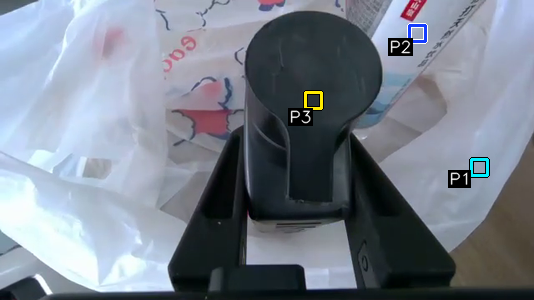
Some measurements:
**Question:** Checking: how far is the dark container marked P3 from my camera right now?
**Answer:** 2.5 in

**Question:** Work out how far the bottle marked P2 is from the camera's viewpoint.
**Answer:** 5.0 in

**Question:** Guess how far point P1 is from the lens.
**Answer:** 5.8 in

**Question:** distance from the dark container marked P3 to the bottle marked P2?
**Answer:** 3.8 in

